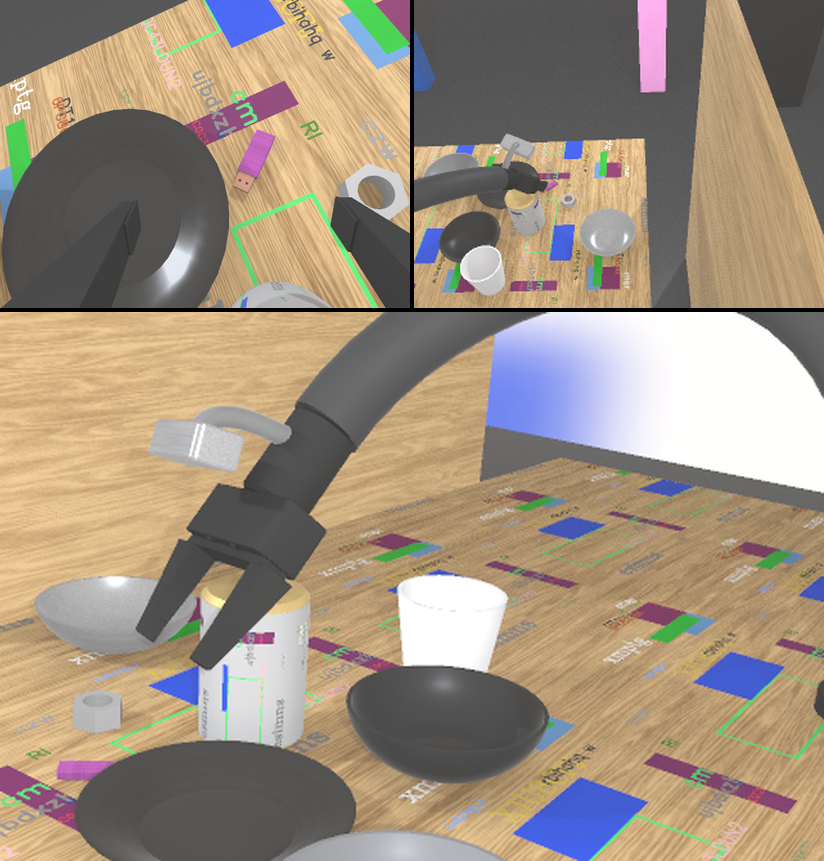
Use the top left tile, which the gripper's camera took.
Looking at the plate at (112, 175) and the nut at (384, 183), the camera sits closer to the nut.
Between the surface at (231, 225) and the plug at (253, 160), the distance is 4.8 cm.
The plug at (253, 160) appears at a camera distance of 20.0 cm.
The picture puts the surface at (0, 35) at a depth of 128.6 cm.
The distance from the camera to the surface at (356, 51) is 22.1 cm.
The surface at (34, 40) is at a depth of 123.9 cm.
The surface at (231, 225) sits 19.5 cm from the camera.
